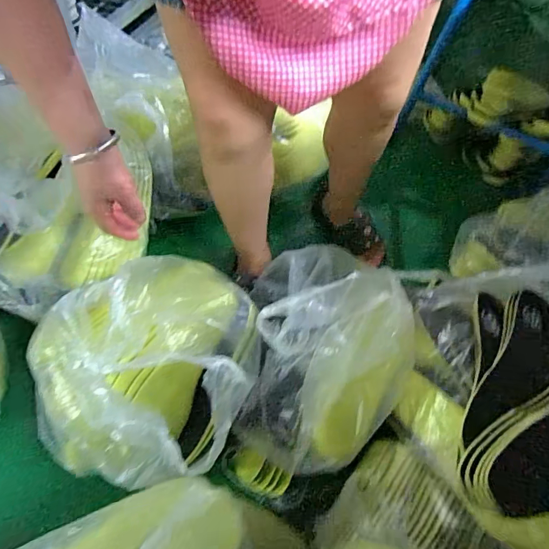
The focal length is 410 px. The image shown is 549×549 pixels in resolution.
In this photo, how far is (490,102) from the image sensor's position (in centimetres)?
100.5

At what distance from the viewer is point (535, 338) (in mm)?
627

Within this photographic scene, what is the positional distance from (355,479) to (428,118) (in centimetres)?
89.3

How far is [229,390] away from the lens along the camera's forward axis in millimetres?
564

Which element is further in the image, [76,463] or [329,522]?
[76,463]

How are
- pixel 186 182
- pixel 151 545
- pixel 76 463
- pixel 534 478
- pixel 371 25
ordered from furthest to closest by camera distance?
pixel 186 182, pixel 76 463, pixel 534 478, pixel 371 25, pixel 151 545

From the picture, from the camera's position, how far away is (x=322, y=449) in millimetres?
563

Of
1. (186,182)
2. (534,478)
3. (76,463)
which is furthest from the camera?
(186,182)

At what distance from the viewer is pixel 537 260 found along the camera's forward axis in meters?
0.748

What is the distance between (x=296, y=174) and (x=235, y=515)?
720 mm

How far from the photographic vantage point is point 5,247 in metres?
0.634

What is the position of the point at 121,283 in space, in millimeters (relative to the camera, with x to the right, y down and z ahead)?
(-197, 11, 533)

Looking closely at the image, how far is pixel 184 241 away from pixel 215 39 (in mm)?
473

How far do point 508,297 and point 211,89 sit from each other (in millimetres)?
543

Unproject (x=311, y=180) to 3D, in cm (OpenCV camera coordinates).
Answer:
(8.5, -21.4, 94.7)

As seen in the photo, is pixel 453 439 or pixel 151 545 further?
pixel 453 439

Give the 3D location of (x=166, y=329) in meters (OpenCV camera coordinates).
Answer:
(-0.147, 0.075, 0.564)

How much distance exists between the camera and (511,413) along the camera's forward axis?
0.513m

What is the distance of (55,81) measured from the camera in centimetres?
35.5

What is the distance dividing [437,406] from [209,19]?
1.821 feet

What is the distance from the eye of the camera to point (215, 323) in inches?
24.11

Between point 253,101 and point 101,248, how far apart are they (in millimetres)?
344

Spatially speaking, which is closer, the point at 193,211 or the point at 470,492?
the point at 470,492
